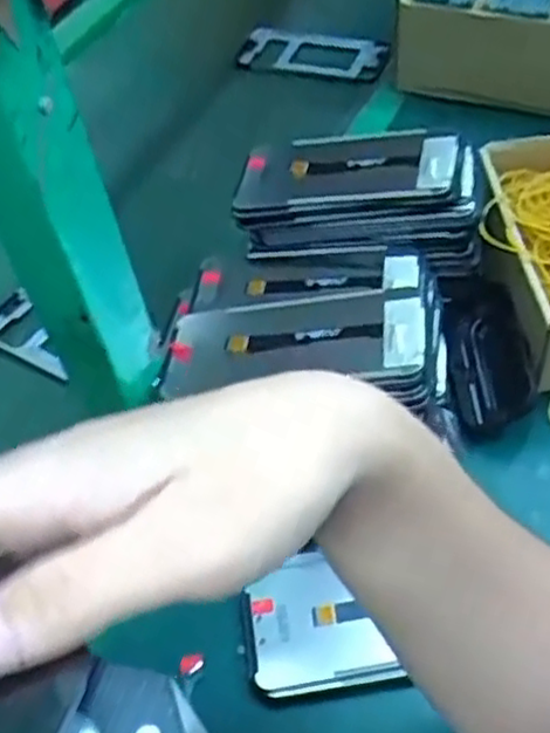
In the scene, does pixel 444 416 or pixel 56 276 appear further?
pixel 444 416

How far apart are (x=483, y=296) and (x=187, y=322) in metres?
0.212

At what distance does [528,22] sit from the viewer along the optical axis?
0.730 meters

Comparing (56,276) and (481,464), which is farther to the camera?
(481,464)

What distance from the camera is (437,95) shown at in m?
0.808

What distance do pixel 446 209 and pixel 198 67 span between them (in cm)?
57.3

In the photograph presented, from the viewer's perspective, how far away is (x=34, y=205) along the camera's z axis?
377mm

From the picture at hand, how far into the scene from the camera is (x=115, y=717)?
193 mm

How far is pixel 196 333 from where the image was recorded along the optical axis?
50.3cm

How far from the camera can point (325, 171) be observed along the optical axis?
23.31 inches

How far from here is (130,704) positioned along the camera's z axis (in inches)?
7.64

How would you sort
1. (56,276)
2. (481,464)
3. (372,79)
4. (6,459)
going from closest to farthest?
1. (6,459)
2. (56,276)
3. (481,464)
4. (372,79)

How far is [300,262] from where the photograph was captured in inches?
23.56

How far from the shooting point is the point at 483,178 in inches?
22.88

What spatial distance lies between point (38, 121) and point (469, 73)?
0.616m

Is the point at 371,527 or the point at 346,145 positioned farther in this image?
the point at 346,145

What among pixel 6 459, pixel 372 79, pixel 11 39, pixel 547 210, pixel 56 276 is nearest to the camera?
pixel 6 459

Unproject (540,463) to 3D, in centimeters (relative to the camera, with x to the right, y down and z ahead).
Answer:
(17.4, 6.4, 51.5)

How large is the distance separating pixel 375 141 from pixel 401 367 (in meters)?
0.224

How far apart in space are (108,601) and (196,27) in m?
0.906

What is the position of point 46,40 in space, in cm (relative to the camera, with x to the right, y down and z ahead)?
(-9.1, -12.9, 34.7)

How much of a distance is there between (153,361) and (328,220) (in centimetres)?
16.9

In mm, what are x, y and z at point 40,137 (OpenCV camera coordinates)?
(-98, -94, 359)
